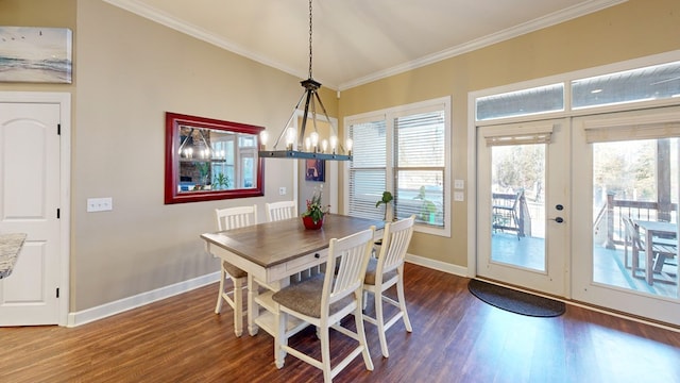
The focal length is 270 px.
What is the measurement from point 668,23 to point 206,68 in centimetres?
478

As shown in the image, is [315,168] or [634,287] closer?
[634,287]

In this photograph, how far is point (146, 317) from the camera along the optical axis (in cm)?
268

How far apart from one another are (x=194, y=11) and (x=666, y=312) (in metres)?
5.56

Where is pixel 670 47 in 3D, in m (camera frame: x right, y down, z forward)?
(3.01, -1.31, 2.46)

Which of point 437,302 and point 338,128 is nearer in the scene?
point 437,302

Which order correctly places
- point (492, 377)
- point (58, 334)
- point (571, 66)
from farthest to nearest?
point (571, 66), point (58, 334), point (492, 377)

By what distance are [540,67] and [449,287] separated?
2819mm

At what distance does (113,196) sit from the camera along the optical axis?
272 centimetres

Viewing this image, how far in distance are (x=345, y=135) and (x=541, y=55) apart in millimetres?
3063

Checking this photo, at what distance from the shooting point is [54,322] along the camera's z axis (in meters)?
2.51

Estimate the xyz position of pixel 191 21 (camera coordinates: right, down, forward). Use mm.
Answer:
(-1717, -1963, 3123)

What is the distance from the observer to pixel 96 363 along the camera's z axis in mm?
2033

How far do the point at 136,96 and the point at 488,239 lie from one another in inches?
177

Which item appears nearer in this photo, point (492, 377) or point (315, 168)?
point (492, 377)

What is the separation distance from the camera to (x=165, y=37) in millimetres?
3039

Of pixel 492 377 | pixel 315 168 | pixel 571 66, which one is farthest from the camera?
pixel 315 168

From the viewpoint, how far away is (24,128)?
7.96 feet

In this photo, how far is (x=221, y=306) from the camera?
9.36 ft

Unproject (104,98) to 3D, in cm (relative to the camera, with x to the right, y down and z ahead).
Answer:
(-231, -91, 265)

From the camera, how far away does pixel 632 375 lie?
1926 mm

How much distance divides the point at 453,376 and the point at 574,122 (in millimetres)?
2883

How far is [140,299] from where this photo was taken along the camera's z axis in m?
2.92
